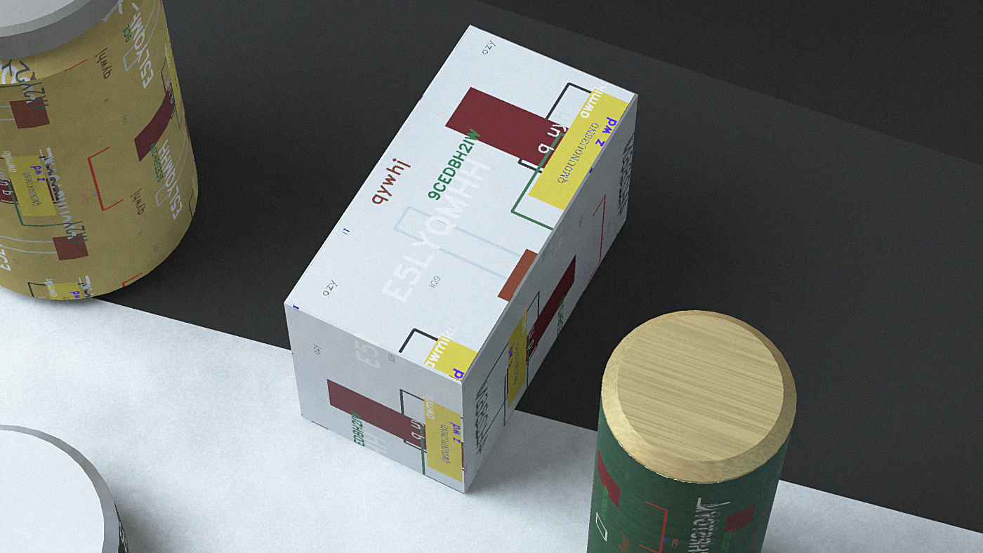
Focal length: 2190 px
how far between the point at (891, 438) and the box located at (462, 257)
16.4 cm
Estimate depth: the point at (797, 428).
73.7 cm
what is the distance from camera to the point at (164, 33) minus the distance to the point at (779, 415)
11.2 cm
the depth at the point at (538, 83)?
71.6 cm
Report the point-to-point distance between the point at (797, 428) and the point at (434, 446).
12.6 cm
